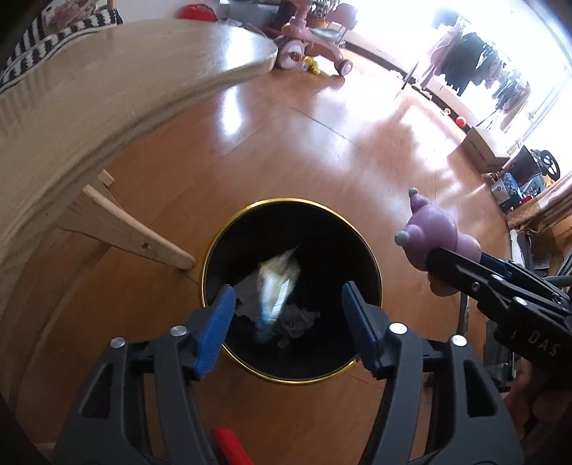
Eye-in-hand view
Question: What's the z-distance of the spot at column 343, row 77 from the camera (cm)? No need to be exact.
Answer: 132 centimetres.

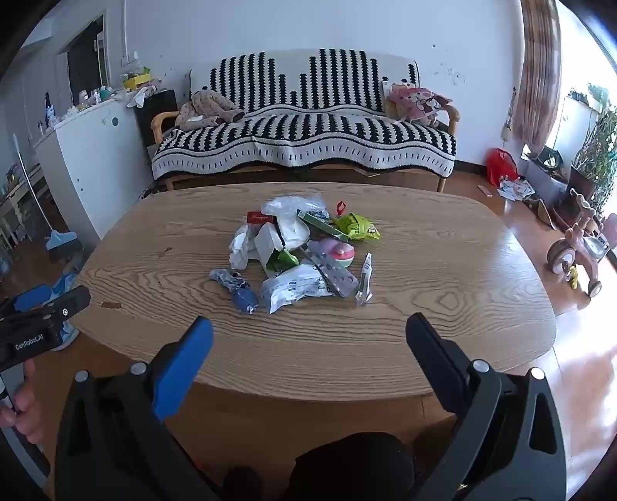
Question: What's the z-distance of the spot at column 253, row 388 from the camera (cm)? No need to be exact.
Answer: 27 centimetres.

